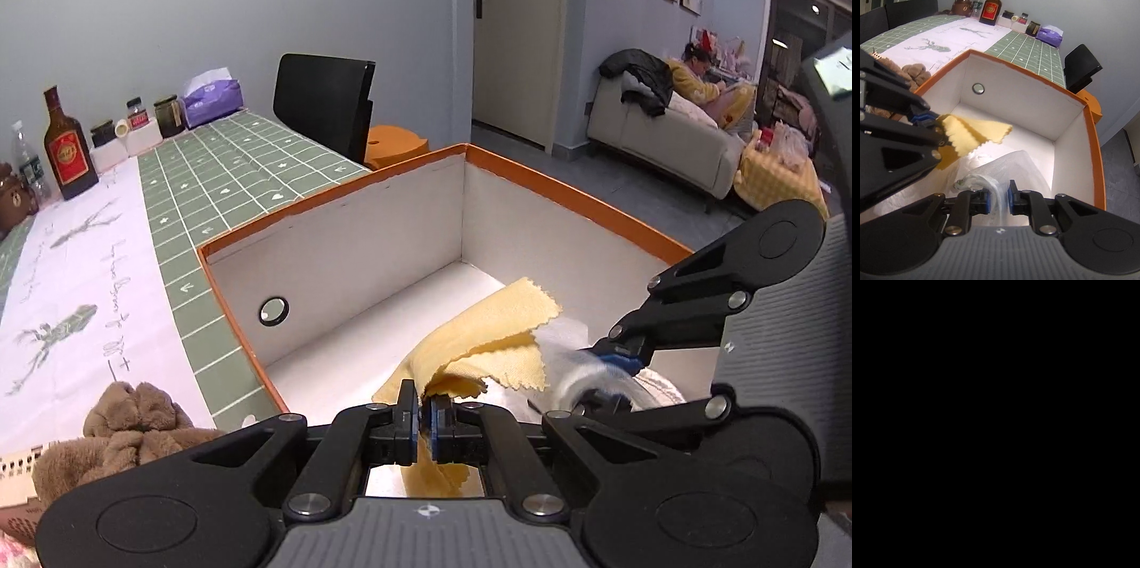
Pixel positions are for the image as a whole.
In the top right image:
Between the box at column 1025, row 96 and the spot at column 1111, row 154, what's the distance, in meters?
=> 1.907 m.
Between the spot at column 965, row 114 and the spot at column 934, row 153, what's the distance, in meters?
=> 0.213 m.
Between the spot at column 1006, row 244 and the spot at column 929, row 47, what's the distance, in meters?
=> 0.549 m.
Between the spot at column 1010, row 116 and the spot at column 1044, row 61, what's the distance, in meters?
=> 0.434 m.
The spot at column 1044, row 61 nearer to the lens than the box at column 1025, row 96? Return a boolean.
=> False
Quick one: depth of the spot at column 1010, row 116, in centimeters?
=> 30.3 cm.
